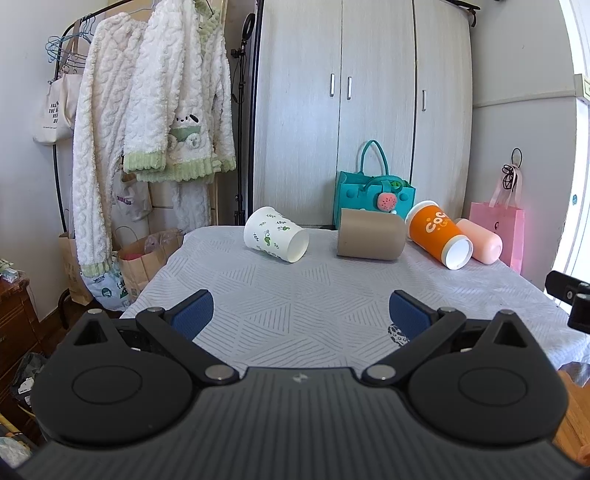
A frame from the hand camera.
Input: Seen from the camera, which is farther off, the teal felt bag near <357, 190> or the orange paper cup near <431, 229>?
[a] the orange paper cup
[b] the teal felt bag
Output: [b]
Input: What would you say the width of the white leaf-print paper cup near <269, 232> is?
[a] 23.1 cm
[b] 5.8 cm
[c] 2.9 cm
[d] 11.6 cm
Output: [b]
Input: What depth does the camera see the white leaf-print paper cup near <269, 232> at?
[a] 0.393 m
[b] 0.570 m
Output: [a]
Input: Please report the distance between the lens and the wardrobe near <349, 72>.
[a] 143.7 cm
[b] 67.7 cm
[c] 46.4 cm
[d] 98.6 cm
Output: [d]
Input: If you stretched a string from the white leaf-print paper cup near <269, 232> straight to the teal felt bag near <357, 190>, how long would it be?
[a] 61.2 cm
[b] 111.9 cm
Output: [a]
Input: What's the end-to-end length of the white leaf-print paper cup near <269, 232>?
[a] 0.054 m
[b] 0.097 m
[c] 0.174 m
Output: [b]
